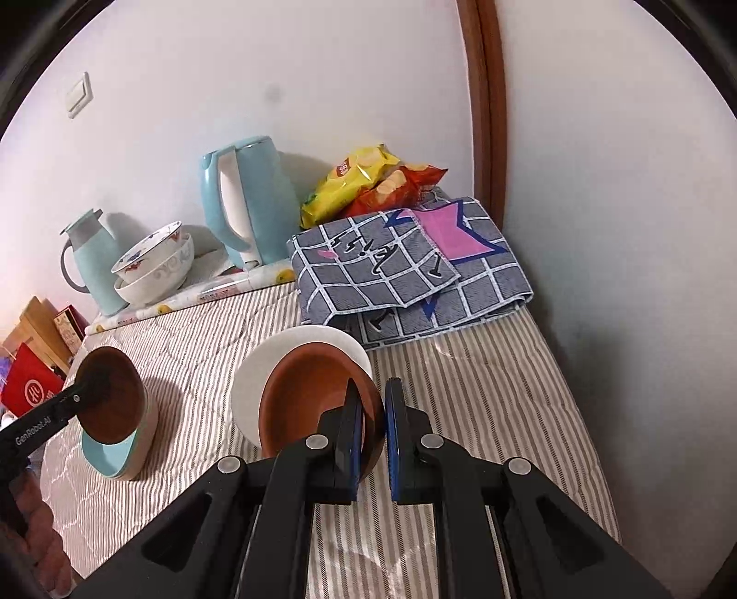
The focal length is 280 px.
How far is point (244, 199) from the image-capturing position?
1.153ft

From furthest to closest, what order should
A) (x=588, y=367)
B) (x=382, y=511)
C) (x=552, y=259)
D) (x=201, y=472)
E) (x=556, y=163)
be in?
1. (x=552, y=259)
2. (x=588, y=367)
3. (x=556, y=163)
4. (x=201, y=472)
5. (x=382, y=511)

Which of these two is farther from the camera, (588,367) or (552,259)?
(552,259)

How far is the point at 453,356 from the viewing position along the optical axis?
0.28m

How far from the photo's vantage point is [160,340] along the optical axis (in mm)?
363

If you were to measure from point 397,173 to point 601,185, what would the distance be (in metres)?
0.27

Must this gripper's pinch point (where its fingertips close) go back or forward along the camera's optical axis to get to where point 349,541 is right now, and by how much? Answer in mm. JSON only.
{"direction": "forward", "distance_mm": 41}

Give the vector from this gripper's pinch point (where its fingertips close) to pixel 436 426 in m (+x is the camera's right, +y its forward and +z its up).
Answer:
(0.053, 0.101, -0.062)

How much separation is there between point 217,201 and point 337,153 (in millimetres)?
259

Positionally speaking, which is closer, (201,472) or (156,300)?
(201,472)

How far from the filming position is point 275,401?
0.12 metres

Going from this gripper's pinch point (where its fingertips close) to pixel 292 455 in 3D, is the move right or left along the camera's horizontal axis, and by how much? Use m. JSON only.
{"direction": "left", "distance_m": 0.024}

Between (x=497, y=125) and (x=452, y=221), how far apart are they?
0.26m

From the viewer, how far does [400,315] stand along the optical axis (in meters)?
0.31

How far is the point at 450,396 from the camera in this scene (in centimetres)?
25.0

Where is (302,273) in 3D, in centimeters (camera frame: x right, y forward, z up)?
(-8.1, 31.1, 4.6)

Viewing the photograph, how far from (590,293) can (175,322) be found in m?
0.64

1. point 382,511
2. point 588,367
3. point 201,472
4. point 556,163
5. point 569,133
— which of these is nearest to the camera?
point 382,511

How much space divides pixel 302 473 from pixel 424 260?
0.955 ft

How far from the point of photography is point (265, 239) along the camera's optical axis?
393 millimetres

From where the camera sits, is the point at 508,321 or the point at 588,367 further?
the point at 588,367

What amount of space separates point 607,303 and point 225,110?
2.214 feet

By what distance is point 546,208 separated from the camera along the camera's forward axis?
372 millimetres

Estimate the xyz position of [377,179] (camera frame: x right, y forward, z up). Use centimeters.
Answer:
(0.5, 39.2, 20.1)

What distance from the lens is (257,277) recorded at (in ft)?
1.26

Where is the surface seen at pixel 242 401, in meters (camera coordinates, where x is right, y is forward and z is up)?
(-0.111, 0.213, -0.074)

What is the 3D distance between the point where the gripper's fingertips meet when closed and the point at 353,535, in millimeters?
146
